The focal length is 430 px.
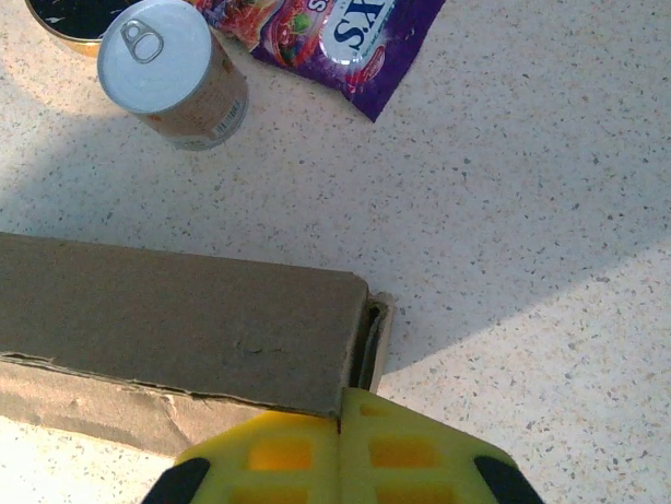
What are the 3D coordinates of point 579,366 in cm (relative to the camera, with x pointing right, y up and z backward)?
(14.3, -6.7, -24.9)

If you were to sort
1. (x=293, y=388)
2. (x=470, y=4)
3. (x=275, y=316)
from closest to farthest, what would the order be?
(x=293, y=388)
(x=275, y=316)
(x=470, y=4)

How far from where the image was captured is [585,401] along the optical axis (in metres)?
0.246

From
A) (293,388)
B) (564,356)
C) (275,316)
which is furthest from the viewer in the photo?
(564,356)

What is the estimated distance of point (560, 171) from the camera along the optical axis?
0.268 metres

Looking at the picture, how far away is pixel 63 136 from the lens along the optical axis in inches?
12.98

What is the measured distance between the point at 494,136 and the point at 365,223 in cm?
10.1

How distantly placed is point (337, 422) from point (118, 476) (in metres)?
0.279

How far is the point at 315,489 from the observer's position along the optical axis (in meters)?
0.056

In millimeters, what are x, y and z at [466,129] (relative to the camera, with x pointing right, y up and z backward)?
(86, 80, -281)

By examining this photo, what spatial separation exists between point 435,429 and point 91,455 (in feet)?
0.986

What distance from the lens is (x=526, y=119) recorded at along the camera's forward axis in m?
0.276

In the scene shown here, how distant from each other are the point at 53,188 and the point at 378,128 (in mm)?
250

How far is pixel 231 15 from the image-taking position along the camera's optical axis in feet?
0.978

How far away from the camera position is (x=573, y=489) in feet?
0.787

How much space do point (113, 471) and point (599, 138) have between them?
383 millimetres

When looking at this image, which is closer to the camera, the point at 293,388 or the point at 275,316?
the point at 293,388

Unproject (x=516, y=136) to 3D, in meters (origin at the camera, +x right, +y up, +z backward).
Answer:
(0.117, 0.075, -0.275)

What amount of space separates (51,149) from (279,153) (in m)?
0.185

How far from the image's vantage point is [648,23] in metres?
0.273

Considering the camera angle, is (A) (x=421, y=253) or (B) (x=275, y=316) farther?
(A) (x=421, y=253)

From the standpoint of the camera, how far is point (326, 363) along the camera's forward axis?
8.8 centimetres

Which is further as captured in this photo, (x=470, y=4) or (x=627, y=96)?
(x=470, y=4)
